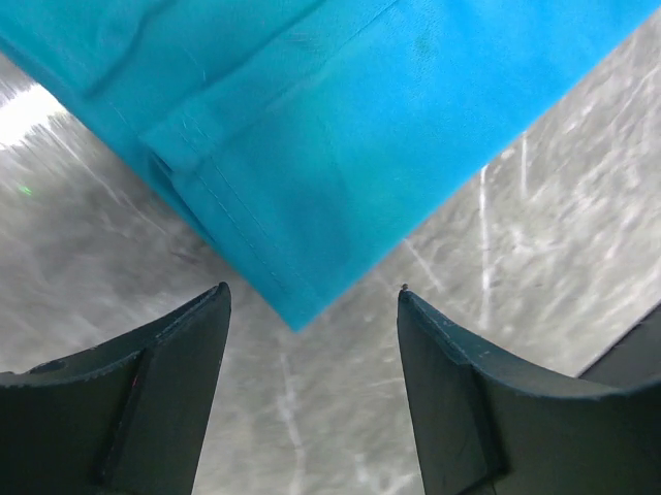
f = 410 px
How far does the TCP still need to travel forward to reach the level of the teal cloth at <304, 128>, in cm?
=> 6.2 cm
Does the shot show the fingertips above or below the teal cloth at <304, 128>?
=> below
